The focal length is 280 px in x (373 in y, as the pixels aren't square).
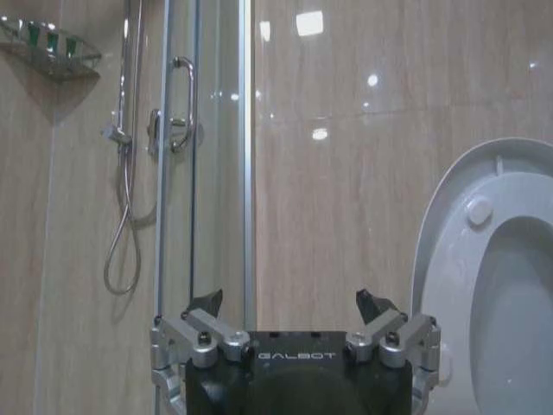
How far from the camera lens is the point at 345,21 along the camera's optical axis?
1002 millimetres

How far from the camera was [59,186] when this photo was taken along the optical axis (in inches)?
42.66

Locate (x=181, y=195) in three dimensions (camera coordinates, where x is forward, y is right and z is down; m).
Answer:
(0.585, -0.199, -0.020)

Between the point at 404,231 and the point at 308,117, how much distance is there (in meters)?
0.43

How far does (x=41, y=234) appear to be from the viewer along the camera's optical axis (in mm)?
1059

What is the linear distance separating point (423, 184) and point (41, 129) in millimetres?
1386

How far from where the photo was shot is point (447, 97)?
35.59 inches

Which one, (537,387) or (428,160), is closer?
(537,387)

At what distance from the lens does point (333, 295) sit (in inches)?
34.66

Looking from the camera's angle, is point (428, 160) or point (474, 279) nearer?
point (474, 279)

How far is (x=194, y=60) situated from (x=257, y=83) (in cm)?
44.2

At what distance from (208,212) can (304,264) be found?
36.6 cm

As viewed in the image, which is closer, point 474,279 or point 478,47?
point 474,279

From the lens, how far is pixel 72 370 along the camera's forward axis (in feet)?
3.33

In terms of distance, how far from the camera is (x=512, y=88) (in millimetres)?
863

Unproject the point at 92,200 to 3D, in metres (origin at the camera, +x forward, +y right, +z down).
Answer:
(1.054, -0.698, -0.024)

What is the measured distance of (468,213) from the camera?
48.1cm

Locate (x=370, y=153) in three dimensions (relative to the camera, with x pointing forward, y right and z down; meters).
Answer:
(0.933, 0.312, -0.139)

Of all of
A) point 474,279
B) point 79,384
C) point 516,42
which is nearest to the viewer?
point 474,279

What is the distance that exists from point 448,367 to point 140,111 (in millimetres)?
1096

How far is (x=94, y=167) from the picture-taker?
106.3 centimetres

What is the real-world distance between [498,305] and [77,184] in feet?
4.33

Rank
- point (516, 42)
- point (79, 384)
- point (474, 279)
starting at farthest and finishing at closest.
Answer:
point (79, 384) > point (516, 42) > point (474, 279)
